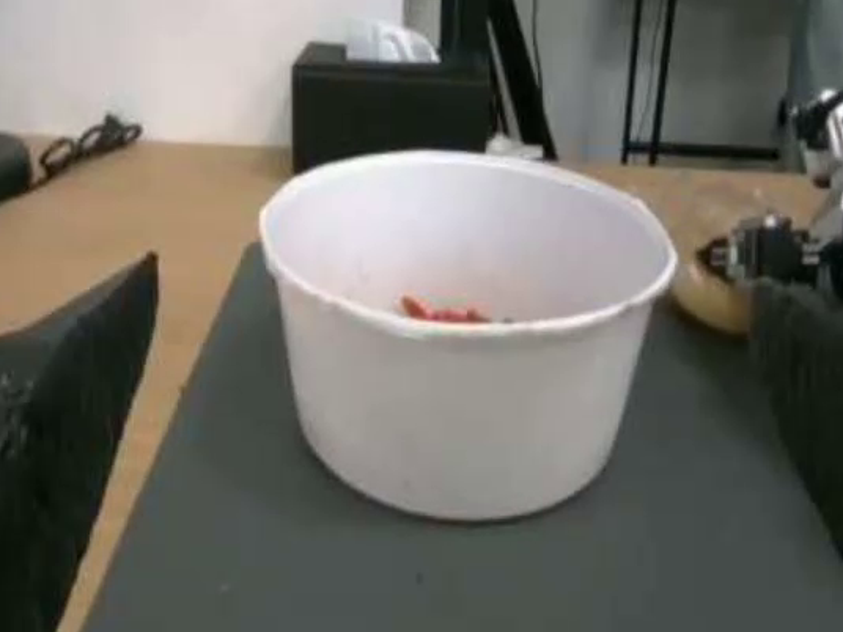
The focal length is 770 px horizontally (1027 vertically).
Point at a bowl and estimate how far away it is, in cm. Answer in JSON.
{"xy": [464, 349], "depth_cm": 33.4}
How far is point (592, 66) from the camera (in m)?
2.978
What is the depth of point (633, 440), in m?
0.443
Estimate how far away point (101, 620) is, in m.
0.334
